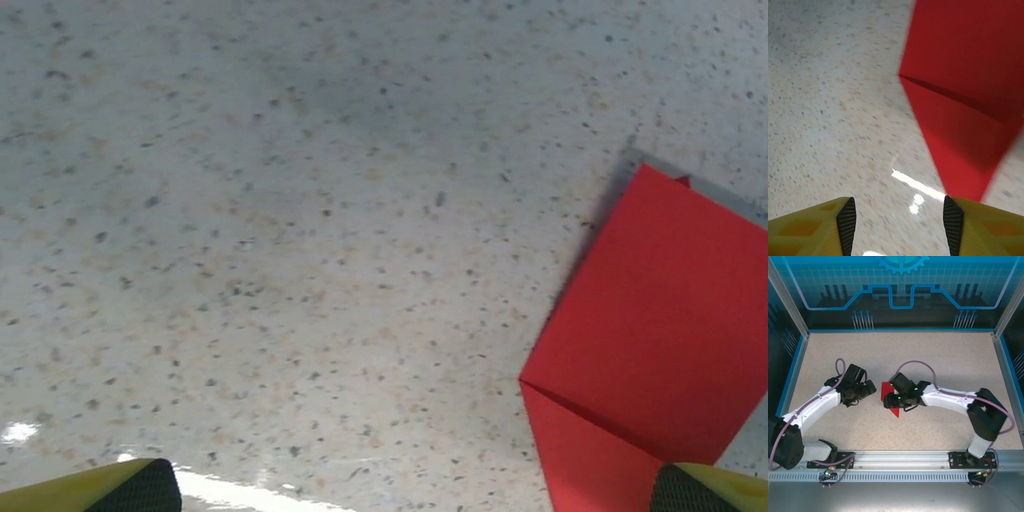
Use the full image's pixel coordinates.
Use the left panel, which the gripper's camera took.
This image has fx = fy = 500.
- Am I, at my fingertips, closer than 27 centimeters to the paper at (x=674, y=317)? (Y/N)
- Y.
